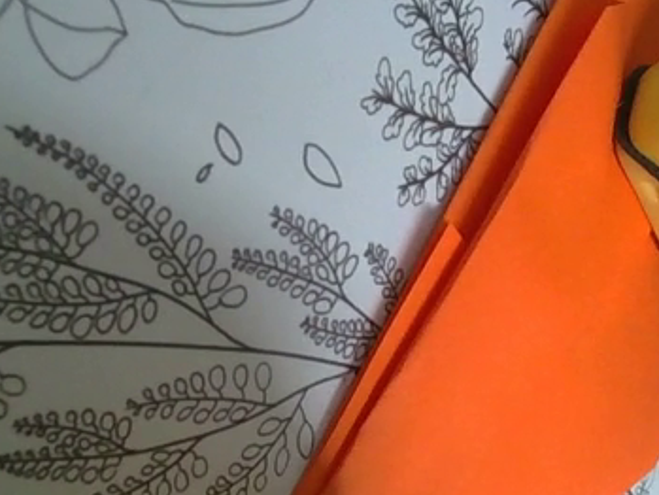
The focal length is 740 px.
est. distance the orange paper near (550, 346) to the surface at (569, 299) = 0.9 cm
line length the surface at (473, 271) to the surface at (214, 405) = 4.3 cm
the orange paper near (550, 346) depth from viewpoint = 12.2 cm
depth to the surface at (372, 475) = 9.6 cm
